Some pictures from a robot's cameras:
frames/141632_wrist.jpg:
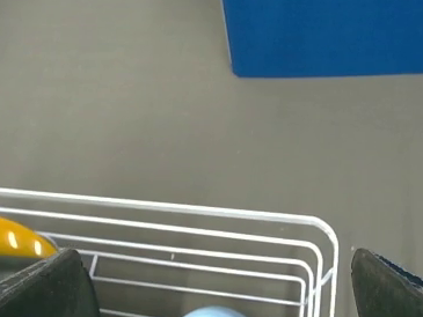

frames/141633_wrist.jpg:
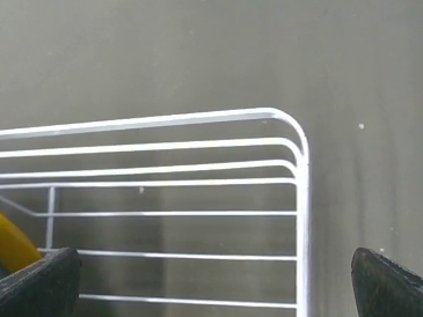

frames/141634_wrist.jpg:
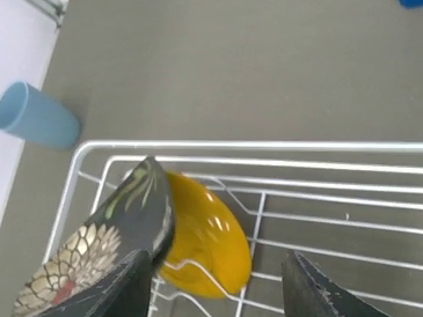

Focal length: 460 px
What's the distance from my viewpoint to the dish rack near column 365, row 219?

About 41.3cm.

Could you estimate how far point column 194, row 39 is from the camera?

About 63.8cm.

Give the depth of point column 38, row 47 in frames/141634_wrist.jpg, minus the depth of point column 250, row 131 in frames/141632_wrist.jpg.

42.4cm.

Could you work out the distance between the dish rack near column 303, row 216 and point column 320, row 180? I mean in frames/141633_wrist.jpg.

About 2.8cm.

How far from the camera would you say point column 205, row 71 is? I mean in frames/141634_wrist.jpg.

About 60.3cm.

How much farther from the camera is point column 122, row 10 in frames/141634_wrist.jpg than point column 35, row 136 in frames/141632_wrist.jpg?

23.2cm.

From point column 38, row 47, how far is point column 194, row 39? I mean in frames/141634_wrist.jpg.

About 42.2cm.

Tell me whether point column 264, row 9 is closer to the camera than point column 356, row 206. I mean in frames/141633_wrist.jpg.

No.

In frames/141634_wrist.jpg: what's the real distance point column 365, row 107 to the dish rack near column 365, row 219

About 11.5cm.

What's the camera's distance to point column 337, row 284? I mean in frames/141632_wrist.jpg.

About 39.4cm.

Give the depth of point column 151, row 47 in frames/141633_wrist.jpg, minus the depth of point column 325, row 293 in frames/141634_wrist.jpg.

27.3cm.

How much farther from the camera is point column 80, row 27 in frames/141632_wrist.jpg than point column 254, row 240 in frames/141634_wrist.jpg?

15.5cm.

